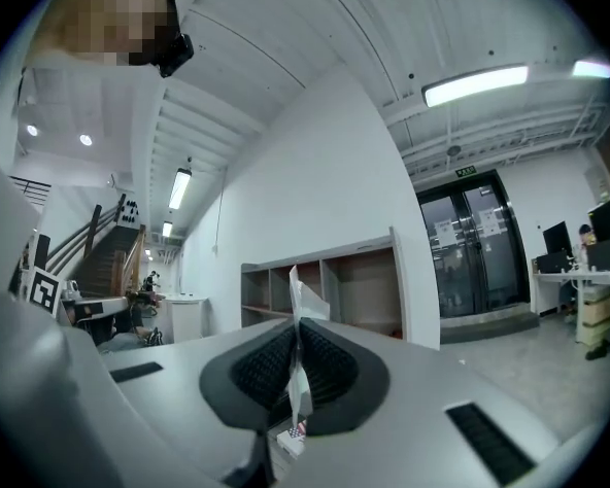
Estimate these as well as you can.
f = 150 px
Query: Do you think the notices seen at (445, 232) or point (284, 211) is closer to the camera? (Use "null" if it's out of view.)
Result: Point (284, 211)
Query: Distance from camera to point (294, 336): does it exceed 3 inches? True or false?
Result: True
